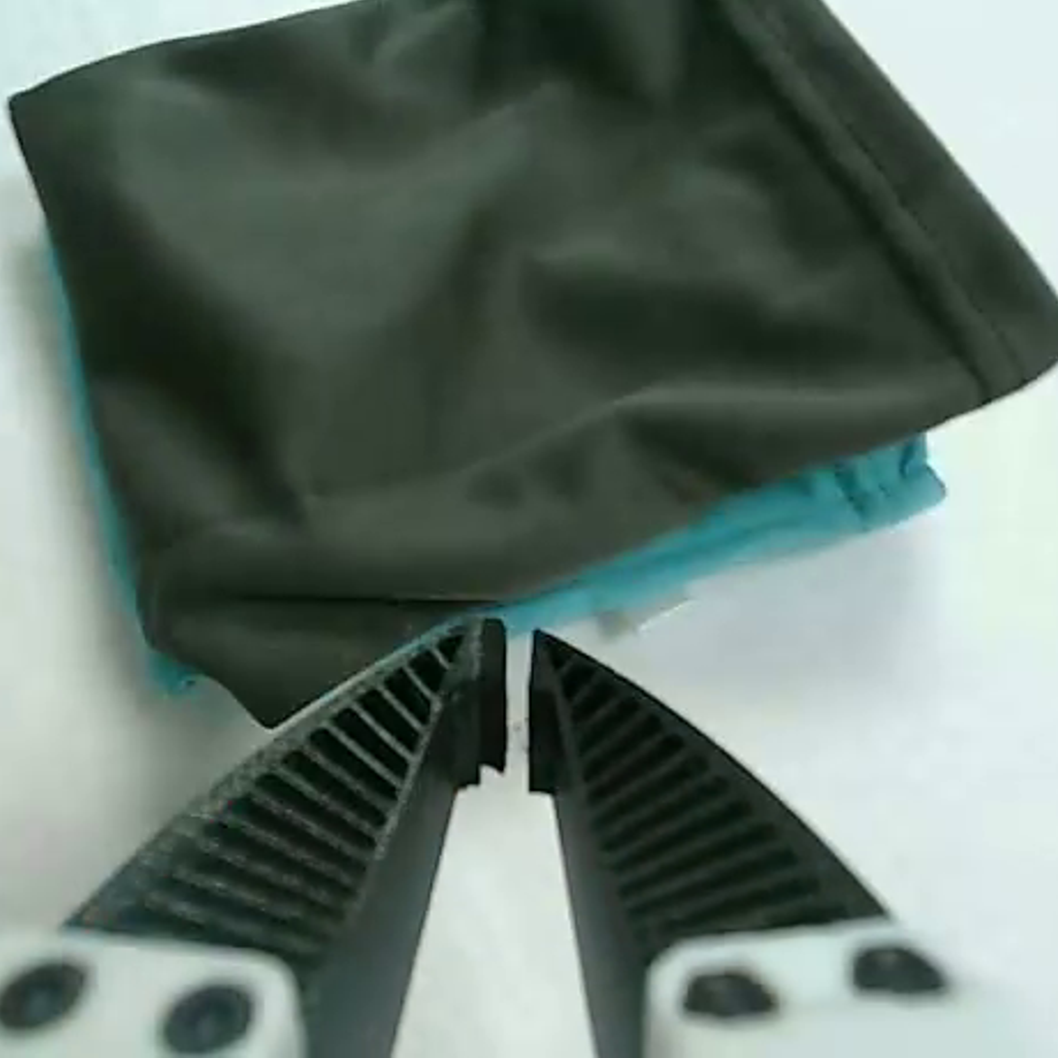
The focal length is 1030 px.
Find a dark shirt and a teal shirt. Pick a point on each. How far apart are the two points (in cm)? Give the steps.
Dark shirt: pixel (497, 300), depth ≈ 18.1 cm
Teal shirt: pixel (829, 514), depth ≈ 18.6 cm
Difference across the image ≈ 7.0 cm
Depth difference = 18.6 − 18.1 = 0.5 cm
Straight-line distance = √(difference across the image² + depth difference²) = √(7.0² + 0.5²) = 7.0 cm
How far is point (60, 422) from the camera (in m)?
0.224
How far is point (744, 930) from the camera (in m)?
0.081
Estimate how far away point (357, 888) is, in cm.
8.8
